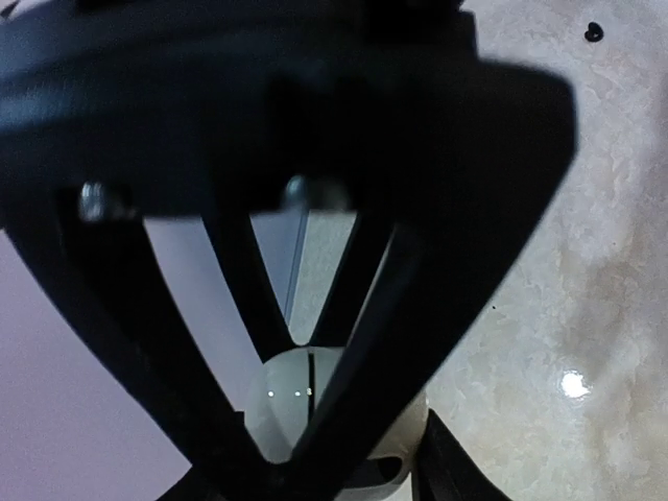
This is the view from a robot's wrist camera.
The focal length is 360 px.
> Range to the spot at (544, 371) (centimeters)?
About 26.5 centimeters.
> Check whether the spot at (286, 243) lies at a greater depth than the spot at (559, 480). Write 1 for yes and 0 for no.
1
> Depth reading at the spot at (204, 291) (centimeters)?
About 52.9 centimeters.
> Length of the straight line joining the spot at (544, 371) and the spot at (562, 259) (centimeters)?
About 10.4 centimeters.
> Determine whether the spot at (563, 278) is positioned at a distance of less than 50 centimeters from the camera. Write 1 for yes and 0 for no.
1
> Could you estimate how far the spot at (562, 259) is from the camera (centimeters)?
About 28.5 centimeters.
